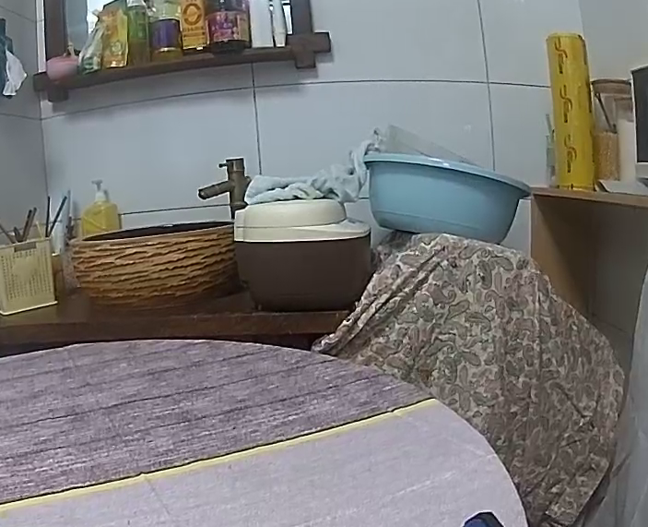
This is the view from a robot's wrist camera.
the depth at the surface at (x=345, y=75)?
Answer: That's 1372 mm.
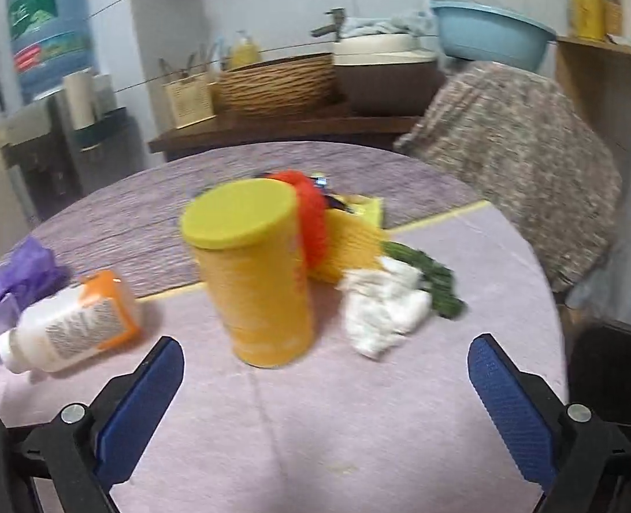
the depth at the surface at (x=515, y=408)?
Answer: That's 76 mm.
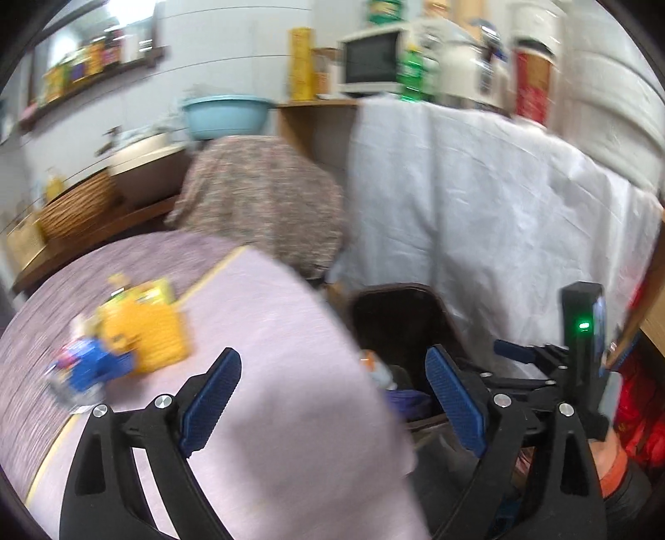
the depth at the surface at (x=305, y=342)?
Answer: That's 233 mm.
